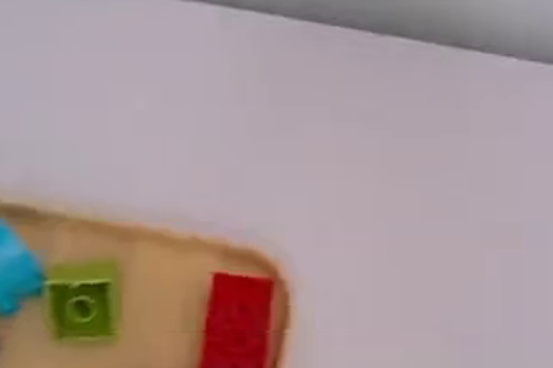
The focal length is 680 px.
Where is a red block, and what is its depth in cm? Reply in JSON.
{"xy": [241, 302], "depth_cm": 33.7}
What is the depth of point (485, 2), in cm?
43.8
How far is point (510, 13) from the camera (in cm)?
44.3
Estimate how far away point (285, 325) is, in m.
0.360
